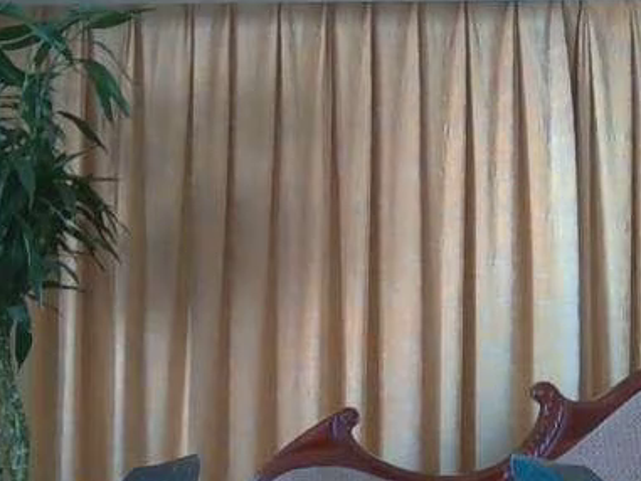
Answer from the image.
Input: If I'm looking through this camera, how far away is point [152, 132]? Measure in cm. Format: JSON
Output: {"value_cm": 255}
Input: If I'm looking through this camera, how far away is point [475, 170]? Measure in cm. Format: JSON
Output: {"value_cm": 247}
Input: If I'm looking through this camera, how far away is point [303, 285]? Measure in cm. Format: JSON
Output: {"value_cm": 243}
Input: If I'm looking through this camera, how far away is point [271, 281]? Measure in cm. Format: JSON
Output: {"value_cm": 246}
